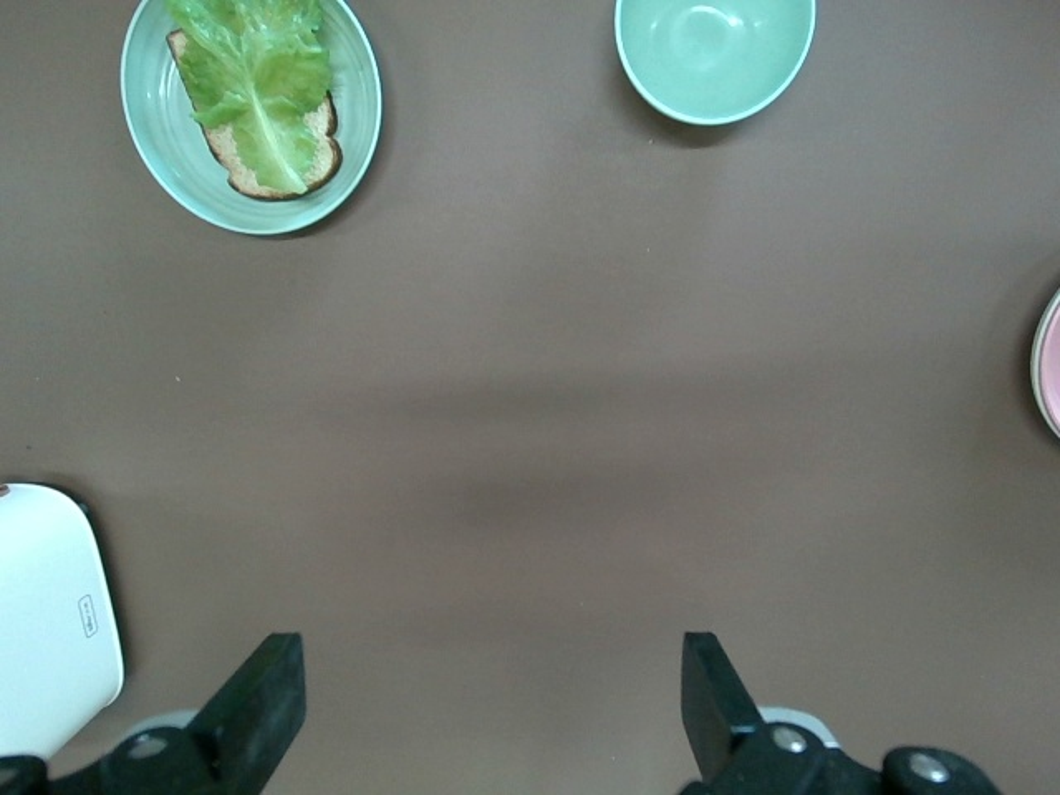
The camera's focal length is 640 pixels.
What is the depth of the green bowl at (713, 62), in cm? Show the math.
Physical size ≈ 12.7 cm
Edges: (621, 62), (802, 62)
Size in the image = 802 - 621 = 181 px
Distance = focal length × physical size / size in the image = 640 × 12.7 / 181 = 44.9 cm
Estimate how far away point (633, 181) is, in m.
0.506
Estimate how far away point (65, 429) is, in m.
0.573
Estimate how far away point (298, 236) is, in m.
0.527
